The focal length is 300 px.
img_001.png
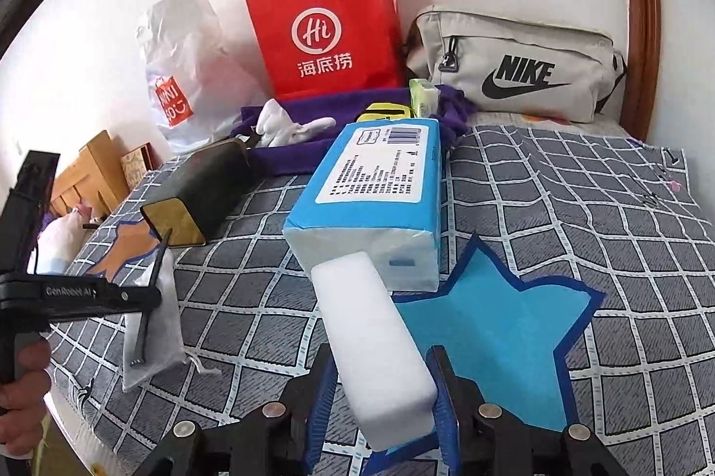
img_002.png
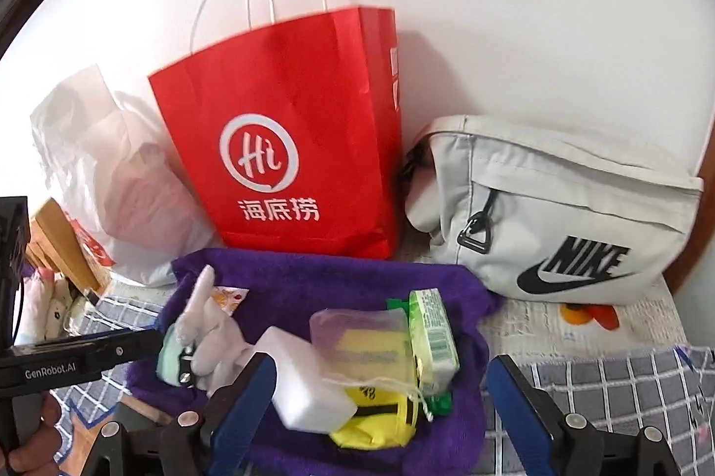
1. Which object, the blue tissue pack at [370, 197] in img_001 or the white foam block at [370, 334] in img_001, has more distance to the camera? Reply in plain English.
The blue tissue pack is further.
